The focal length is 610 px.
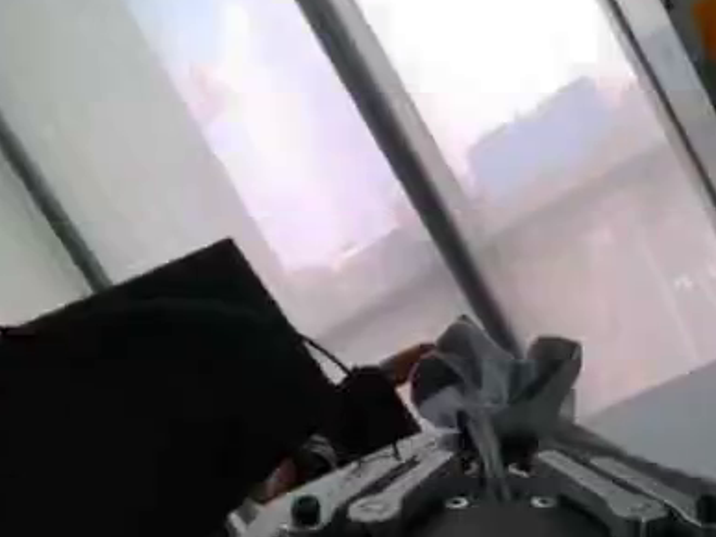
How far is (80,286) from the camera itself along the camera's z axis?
7.872 feet

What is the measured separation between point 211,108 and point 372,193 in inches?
23.37

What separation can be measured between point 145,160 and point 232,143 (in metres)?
0.336

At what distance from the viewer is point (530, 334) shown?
1801 mm

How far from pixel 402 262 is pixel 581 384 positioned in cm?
67.0

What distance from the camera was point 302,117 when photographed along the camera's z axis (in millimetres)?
1948

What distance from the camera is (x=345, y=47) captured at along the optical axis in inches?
72.58

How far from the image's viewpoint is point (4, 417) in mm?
674

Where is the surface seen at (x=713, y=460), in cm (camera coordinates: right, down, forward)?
(27.8, 15.0, 43.6)

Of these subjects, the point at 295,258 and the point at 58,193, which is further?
the point at 58,193

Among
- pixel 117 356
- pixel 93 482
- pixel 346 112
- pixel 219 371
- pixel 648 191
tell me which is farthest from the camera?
pixel 346 112

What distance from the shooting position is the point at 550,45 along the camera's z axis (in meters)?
1.592

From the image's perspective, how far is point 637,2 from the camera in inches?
52.55

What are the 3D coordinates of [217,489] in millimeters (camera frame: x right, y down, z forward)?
(-169, 272, 773)

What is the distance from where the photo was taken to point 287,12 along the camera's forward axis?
1.890 m

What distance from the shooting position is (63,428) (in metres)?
0.702

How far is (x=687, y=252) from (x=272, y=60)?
1.348 metres

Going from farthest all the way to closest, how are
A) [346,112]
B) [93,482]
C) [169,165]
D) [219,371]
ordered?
[169,165] > [346,112] > [219,371] > [93,482]

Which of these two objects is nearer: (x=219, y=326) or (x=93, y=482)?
(x=93, y=482)

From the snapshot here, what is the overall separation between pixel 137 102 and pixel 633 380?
181.1 cm

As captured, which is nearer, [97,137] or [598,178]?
[598,178]

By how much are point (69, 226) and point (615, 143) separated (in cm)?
189.3

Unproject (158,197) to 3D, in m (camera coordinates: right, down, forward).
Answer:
(-0.662, -0.238, 2.201)
